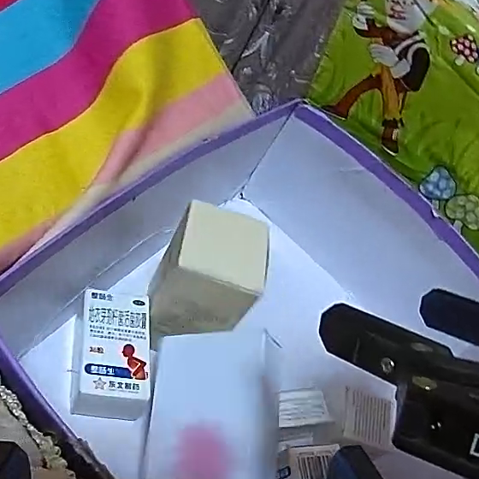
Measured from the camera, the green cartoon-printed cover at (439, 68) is 20.0 inches away.
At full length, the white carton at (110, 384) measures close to 2.9 inches.
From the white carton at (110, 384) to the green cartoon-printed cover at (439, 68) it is 20.4 inches.
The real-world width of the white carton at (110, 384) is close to 1.7 inches.
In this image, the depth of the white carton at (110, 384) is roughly 11.2 inches.
